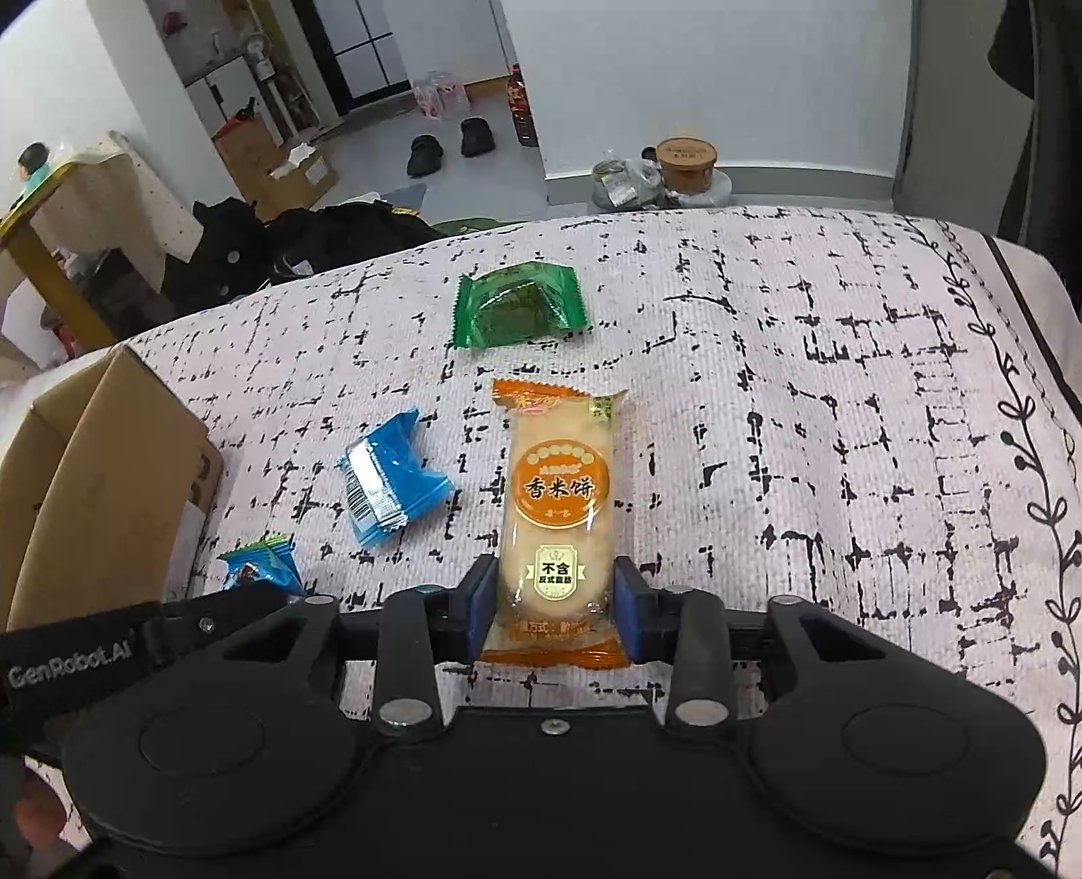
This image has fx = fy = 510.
Rotating the image by a half turn, which half holds the cardboard box at column 140, row 486, right or left?
=> Right.
To keep a napkin apart from the cardboard box at column 140, row 486, which side of the photo, right or left, should it be placed on?
=> Right.
